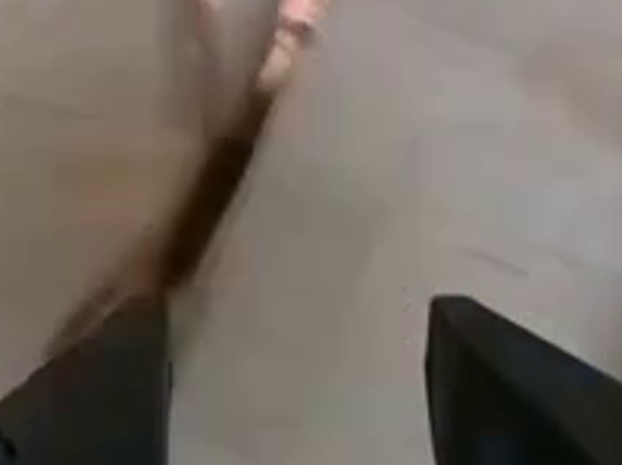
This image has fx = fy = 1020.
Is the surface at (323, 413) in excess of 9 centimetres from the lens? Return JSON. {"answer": true}
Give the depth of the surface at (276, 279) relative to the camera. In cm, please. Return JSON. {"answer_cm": 13.8}
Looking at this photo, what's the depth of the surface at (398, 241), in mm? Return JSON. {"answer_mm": 141}
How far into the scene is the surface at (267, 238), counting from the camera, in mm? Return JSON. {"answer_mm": 137}
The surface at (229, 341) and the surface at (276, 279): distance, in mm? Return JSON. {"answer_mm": 11}
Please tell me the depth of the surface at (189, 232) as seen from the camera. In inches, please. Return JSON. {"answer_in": 5.3}
